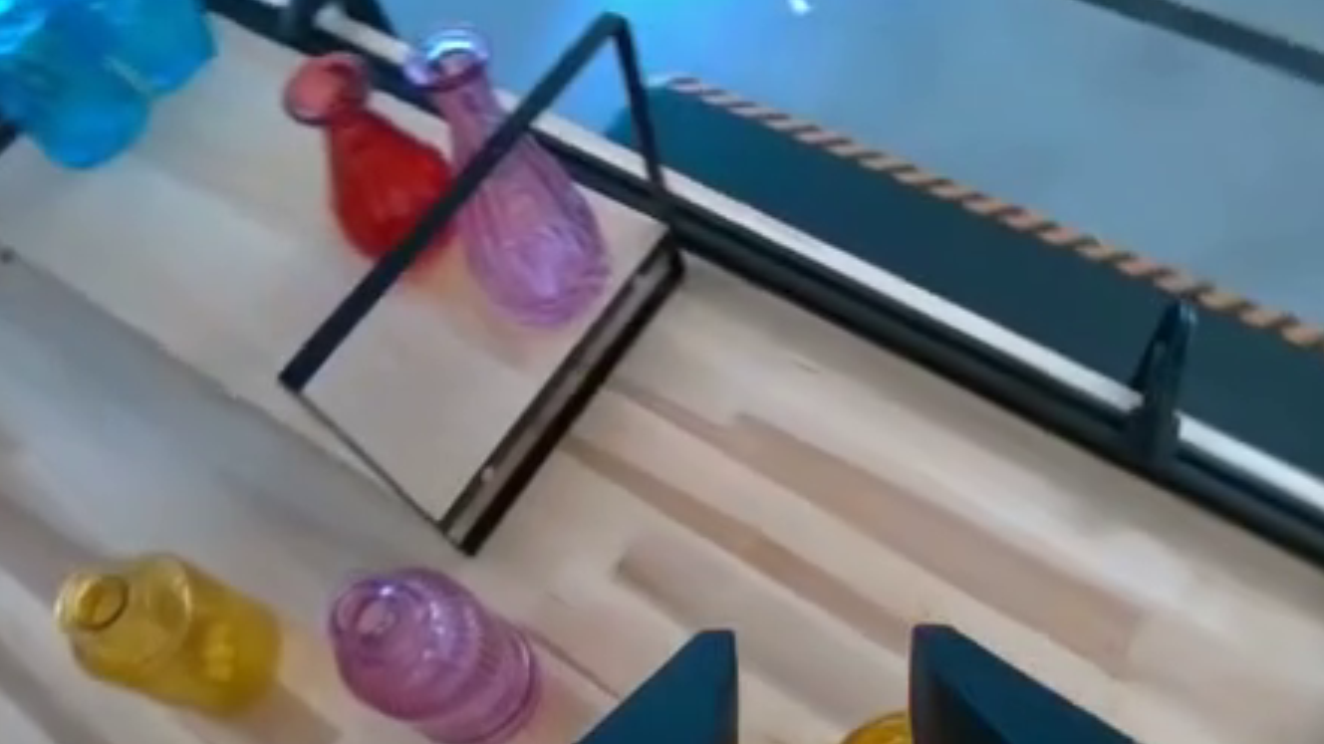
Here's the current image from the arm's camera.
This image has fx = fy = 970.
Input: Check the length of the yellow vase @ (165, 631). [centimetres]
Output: approx. 10.3 centimeters
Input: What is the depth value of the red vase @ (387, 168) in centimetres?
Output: approx. 47.4 centimeters
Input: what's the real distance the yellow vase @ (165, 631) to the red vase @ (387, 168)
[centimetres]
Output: approx. 23.9 centimeters
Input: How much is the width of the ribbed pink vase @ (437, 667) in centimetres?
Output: approx. 5.6 centimeters
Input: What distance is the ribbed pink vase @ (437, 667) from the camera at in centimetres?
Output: approx. 38.4 centimeters
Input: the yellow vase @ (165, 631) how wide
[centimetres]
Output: approx. 5.9 centimeters
